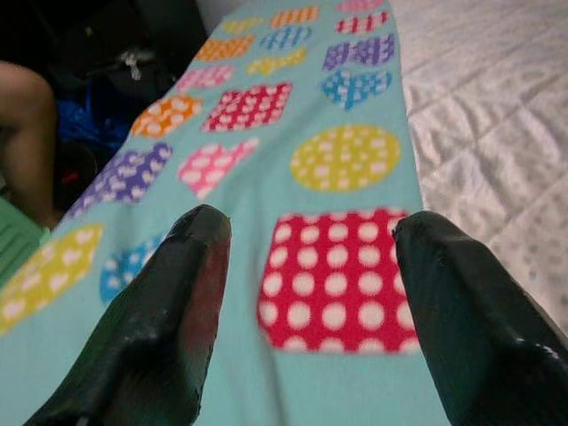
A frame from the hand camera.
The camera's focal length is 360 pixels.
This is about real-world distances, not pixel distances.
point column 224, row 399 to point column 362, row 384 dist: 3.8 inches
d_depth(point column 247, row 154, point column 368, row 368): 9.7 inches
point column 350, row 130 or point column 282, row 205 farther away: Point column 350, row 130
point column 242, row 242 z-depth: 14.6 inches
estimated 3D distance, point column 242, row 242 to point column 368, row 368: 6.8 inches
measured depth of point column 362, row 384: 9.7 inches
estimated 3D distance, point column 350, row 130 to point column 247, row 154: 5.7 inches
